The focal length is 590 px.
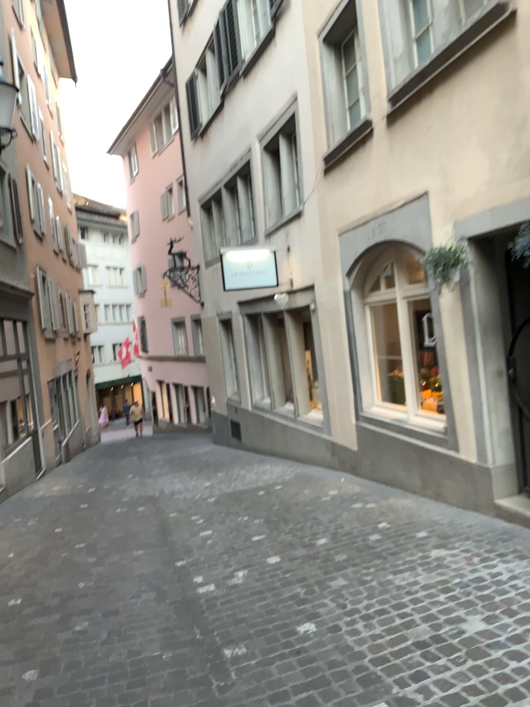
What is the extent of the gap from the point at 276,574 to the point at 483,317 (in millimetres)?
2438

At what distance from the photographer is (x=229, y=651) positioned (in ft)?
10.1

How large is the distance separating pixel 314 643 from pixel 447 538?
157cm

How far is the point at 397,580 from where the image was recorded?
3.61m

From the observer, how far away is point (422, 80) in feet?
15.1

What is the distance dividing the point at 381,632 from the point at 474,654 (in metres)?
0.49

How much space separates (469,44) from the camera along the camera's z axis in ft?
13.6

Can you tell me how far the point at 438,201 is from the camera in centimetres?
466

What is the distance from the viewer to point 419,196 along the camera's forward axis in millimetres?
4848

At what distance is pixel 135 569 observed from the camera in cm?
450

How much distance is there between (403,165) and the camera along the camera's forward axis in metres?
4.93

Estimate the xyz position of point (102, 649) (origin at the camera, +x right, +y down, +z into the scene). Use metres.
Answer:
(-0.90, 1.64, 3.27)

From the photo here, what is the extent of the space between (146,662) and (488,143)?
12.6 feet

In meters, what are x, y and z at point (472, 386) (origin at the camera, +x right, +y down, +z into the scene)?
(1.59, 0.27, 4.58)

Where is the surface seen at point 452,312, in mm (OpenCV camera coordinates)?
(1471, -310, 4680)

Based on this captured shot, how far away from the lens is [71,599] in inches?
158
